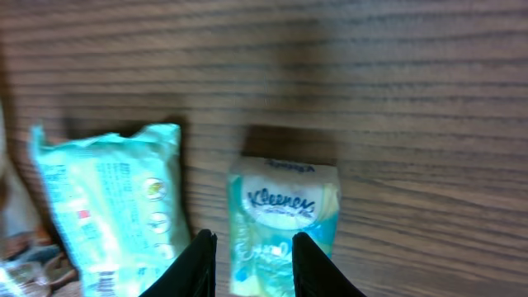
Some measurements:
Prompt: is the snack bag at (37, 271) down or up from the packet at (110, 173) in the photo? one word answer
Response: down

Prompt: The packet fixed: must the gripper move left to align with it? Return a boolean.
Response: true

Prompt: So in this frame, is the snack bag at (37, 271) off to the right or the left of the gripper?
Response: left

